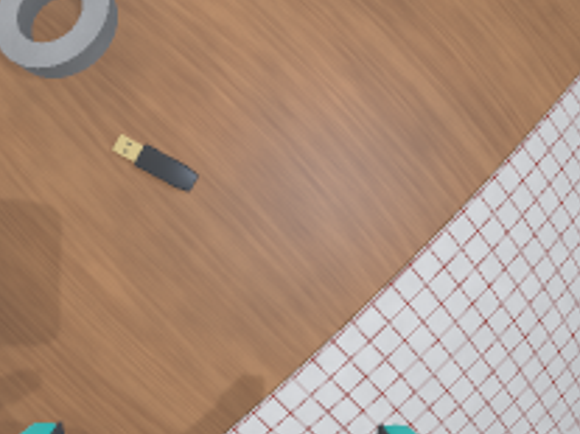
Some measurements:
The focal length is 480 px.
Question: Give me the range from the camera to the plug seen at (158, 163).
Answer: Approximately 20.0 cm.

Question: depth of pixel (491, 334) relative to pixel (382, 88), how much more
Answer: Looks like 75.5 cm.

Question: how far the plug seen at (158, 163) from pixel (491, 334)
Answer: I'd say 96.7 cm.

